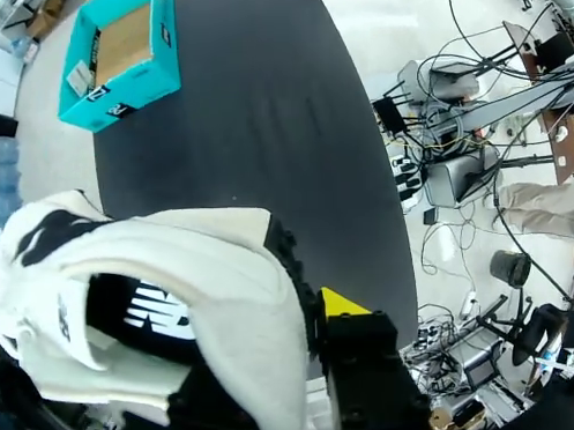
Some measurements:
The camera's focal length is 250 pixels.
Operator: the depth at the spot at pixel column 419, row 284 (millimetres)?
Robot: 1333 mm
Operator: Could you figure out which of the spot at pixel column 250, row 355 and the spot at pixel column 267, row 202 is farther away?
Robot: the spot at pixel column 267, row 202
Operator: Could you estimate how far the spot at pixel column 344, row 241 is from the camera (millimetres)?
Robot: 519 mm
Operator: Estimate the camera's range to the spot at pixel column 196, row 104. [millimetres]
Robot: 485 mm
Operator: Tell me the distance from the camera to the spot at pixel column 281, row 169. [millimetres]
Robot: 503 mm
Operator: How far is the spot at pixel column 200, row 124 from me, looking through this camera (millimetres)?
Robot: 489 mm
